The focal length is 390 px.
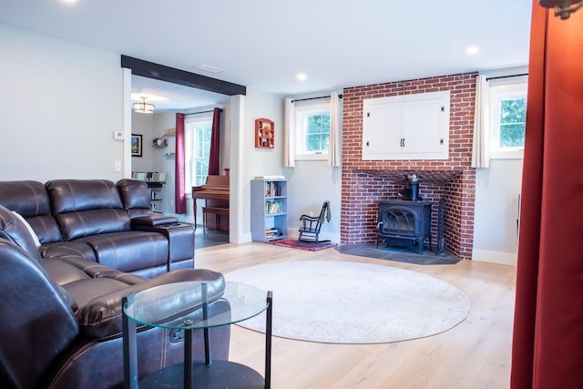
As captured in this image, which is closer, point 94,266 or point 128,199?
point 94,266

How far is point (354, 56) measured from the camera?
430cm

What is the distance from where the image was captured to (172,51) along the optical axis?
421 centimetres

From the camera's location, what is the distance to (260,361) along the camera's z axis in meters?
2.24

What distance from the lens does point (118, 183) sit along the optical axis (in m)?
4.15

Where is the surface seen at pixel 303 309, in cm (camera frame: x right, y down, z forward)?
(10, 91, 307)

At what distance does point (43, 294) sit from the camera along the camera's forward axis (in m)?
1.16

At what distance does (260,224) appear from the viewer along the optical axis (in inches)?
237

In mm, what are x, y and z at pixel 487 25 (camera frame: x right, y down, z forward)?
(1672, -1443, 3307)

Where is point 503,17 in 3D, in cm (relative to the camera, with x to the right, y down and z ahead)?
(171, -143, 314)

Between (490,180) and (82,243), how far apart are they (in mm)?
4515

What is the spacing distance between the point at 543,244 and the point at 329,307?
8.10ft

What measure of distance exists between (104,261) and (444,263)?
372 cm

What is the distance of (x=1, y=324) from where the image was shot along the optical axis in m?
1.09

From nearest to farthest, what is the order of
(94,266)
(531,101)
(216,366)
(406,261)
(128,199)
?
(531,101) → (216,366) → (94,266) → (128,199) → (406,261)

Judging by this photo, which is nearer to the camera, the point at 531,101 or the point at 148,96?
the point at 531,101

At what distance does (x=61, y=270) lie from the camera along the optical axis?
7.62 feet

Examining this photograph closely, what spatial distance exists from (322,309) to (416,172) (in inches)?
124

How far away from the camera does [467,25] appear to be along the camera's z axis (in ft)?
10.9

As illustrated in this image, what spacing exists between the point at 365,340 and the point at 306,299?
0.88 m

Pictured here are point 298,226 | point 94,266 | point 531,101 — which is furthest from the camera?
point 298,226

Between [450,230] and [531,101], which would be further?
[450,230]

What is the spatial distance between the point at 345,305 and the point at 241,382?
6.27 feet
